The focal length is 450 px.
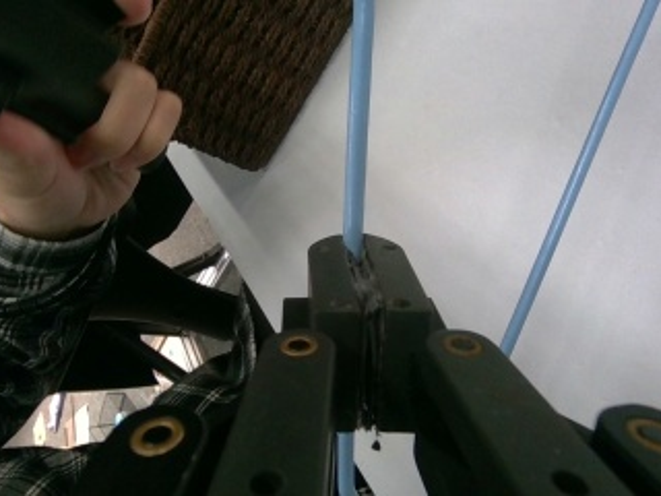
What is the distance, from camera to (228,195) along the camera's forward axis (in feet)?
1.26

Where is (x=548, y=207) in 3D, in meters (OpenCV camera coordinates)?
(0.098, -0.018, 0.206)

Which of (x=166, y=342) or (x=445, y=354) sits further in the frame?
(x=166, y=342)

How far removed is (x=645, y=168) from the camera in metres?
0.18

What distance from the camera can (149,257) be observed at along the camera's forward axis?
0.51m

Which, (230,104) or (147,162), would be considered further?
(230,104)

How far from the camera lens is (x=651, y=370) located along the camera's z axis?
170mm

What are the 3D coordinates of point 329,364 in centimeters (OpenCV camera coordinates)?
(0.0, 1.7, 6.6)

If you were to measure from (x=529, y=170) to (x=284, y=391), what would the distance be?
0.19m

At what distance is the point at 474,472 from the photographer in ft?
0.18

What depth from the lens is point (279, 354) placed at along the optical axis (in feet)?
0.22

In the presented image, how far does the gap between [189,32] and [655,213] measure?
10.09 inches

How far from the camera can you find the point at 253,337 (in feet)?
1.43

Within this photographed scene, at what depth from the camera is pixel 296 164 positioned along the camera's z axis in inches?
13.06

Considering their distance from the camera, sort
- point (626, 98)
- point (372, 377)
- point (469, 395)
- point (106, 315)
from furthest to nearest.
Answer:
point (106, 315) > point (626, 98) > point (372, 377) > point (469, 395)

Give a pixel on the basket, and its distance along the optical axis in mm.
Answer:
(253,71), 302 mm

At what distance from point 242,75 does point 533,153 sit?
7.50 inches

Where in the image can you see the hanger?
(356, 125)
